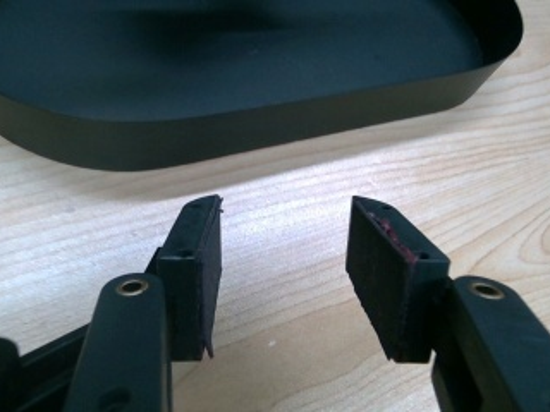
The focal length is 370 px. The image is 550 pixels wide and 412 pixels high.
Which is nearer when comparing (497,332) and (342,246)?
(497,332)

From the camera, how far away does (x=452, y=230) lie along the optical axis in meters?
0.169

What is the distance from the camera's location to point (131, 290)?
0.223ft

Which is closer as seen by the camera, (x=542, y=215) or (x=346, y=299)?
(x=346, y=299)

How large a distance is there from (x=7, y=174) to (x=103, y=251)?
0.157 ft

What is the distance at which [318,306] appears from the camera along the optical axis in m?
0.136

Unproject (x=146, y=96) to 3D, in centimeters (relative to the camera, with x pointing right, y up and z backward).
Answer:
(-5.7, 4.8, -16.2)

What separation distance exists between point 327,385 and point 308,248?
0.160ft

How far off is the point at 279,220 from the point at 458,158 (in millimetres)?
104

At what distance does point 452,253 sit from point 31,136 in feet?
0.564

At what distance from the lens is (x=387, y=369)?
0.131 meters

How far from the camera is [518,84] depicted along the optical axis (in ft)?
0.782

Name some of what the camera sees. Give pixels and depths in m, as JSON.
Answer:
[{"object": "black oval tray", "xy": [229, 129], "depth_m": 0.141}]

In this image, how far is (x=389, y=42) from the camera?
227mm

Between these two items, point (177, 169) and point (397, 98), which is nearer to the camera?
point (177, 169)

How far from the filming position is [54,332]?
0.110 m

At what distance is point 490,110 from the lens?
0.717ft

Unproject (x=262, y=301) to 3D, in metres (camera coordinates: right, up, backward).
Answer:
(-0.005, -0.034, -0.132)
